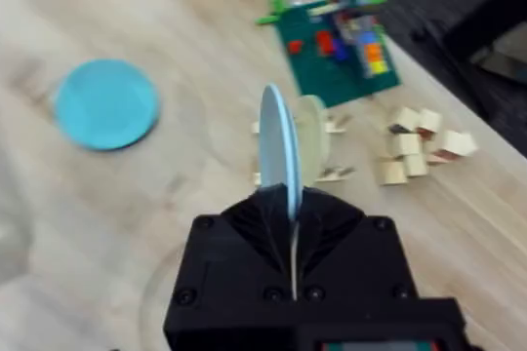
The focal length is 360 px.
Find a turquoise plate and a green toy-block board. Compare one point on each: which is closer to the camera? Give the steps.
Turquoise plate: pixel (105, 102), depth ≈ 44.2 cm
Green toy-block board: pixel (337, 84), depth ≈ 52.3 cm
Compare the depths: 44.2 < 52.3
Closer to the camera: turquoise plate
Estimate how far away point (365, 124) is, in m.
0.527
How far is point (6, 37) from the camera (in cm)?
43.1
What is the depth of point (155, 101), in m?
0.453
